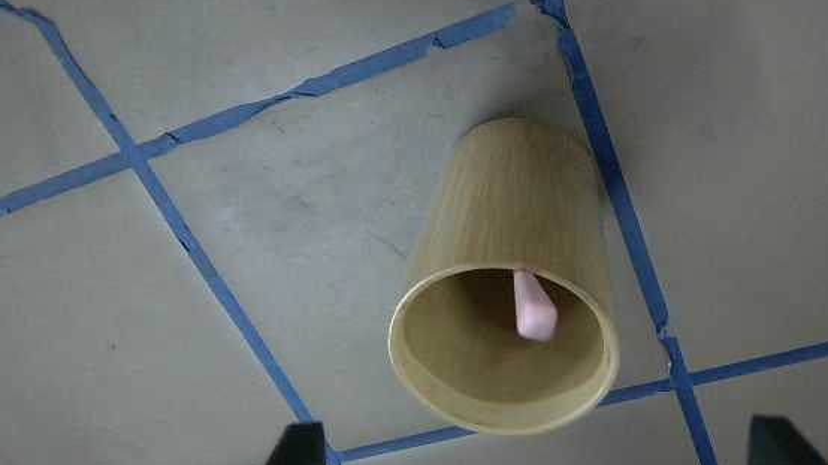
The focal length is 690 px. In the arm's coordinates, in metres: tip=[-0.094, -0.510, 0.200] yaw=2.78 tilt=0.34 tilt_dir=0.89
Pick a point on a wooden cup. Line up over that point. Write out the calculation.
Wooden cup: at (507, 220)
Spot straight below the gripper: (543, 241)
Gap right in the picture: about -0.014 m
Gap up in the picture: about 0.003 m
Picture right, in the arm's axes = (cos(yaw), sin(yaw)) = (cos(2.78), sin(2.78)) = (-0.935, 0.354)
Picture up, in the arm's axes = (-sin(yaw), cos(yaw)) = (-0.354, -0.935)
Move = gap right * picture right + gap up * picture up = -0.014 * (-0.935, 0.354) + 0.003 * (-0.354, -0.935) = (0.012, -0.008) m
New position = tip + move = (-0.094, -0.510) + (0.012, -0.008) = (-0.082, -0.518) m
Length of the move = sqrt(0.012^2 + (-0.008)^2) = 0.014 m
Lined up before moving (within 0.02 m)? 0.014 < 0.02, so yes
